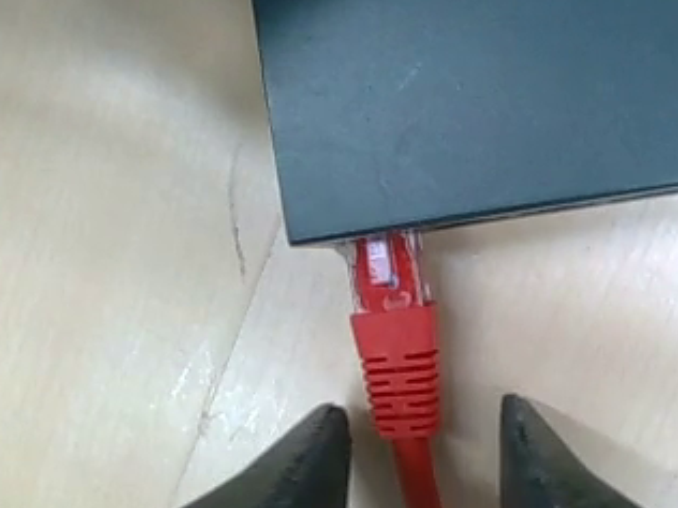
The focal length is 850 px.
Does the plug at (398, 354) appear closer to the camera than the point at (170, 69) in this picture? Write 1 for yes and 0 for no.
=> 1
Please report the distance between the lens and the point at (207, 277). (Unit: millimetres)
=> 163
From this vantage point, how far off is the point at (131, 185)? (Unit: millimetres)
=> 167
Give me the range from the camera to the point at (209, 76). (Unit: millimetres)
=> 163
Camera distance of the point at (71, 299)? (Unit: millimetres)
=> 170
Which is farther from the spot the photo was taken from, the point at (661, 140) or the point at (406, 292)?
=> point at (406, 292)
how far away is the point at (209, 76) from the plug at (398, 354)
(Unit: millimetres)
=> 65
